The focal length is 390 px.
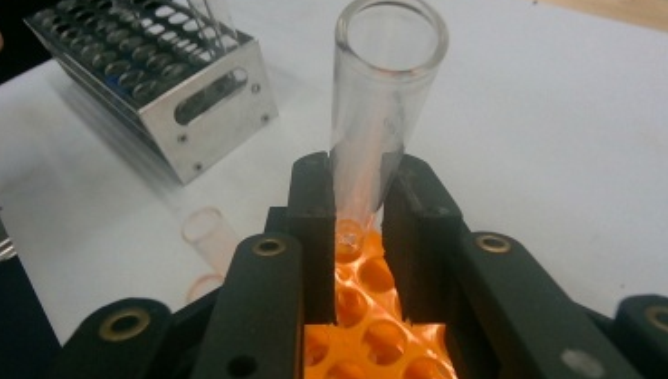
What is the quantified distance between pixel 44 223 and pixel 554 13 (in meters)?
0.488

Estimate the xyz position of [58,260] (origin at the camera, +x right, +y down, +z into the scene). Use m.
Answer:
(-0.196, 0.050, 0.274)

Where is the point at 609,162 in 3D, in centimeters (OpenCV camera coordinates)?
(18.5, -1.8, 26.5)

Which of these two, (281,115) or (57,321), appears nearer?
(57,321)

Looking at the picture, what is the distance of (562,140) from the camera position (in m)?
0.283

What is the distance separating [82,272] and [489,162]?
293 millimetres

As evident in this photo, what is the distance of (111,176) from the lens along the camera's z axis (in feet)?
1.050

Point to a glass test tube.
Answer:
(381,100)

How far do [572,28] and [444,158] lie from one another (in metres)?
0.206

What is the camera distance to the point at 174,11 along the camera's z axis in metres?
0.334

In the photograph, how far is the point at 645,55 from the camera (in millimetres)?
328

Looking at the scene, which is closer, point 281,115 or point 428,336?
point 428,336

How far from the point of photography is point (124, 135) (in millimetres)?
351

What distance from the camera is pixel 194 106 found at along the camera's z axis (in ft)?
0.942

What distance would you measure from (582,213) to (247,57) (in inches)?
9.82

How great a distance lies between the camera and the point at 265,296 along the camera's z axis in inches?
2.45

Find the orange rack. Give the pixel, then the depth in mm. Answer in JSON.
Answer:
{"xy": [372, 354], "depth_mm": 164}

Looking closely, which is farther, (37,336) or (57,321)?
(37,336)

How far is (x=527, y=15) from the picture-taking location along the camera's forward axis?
38.8 cm
